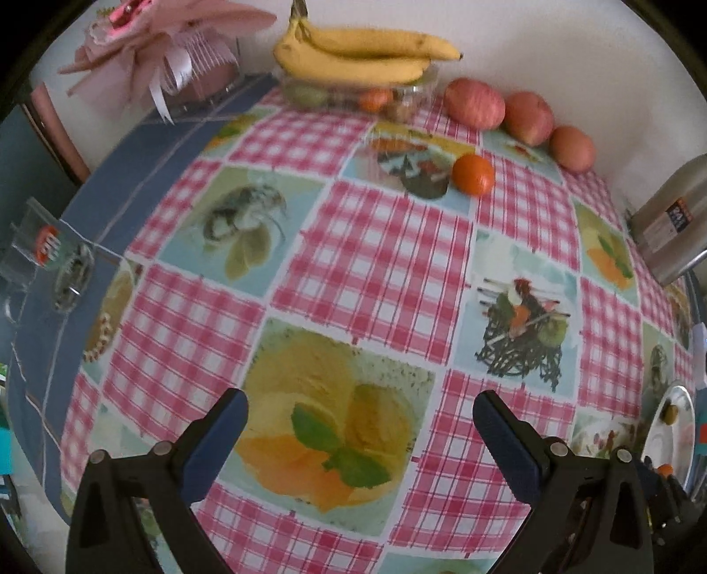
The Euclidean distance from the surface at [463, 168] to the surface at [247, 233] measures 7.2 inches.
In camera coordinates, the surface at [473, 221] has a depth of 8.1 inches.
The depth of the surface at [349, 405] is 6.2 inches.
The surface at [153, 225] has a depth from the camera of 7.7 inches.
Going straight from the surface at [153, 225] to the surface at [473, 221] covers 11.5 inches.
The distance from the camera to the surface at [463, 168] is 7.5 inches.
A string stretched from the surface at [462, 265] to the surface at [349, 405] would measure 5.1 inches.
